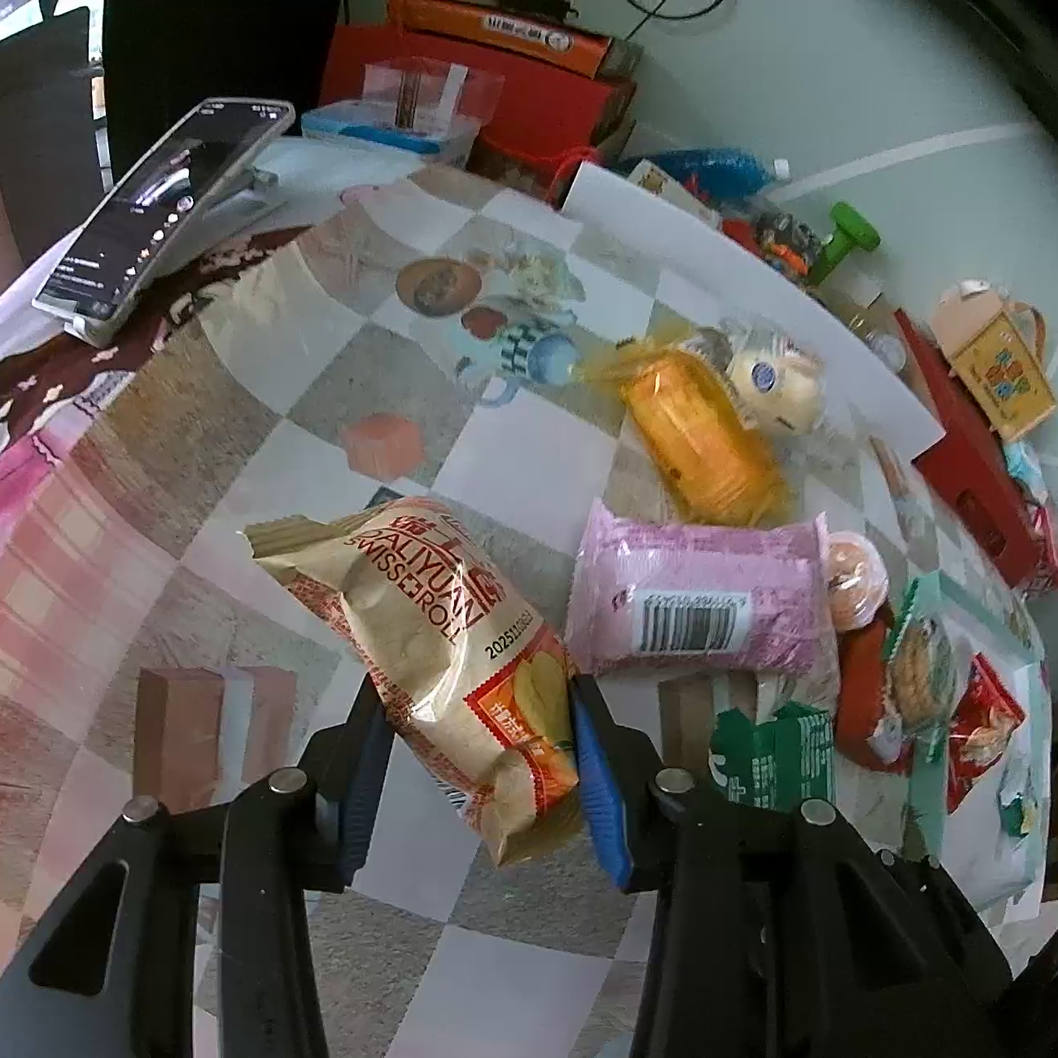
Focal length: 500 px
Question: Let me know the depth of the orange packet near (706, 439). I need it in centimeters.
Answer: Looks like 17.8 cm.

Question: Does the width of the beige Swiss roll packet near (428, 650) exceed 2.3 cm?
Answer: yep

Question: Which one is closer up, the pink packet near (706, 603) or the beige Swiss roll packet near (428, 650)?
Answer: That's the beige Swiss roll packet.

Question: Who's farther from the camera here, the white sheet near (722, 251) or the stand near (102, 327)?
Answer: The white sheet lies farther out.

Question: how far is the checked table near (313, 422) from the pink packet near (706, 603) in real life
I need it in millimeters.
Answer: approx 151 mm

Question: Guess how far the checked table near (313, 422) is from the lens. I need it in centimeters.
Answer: It's about 17.6 cm away.

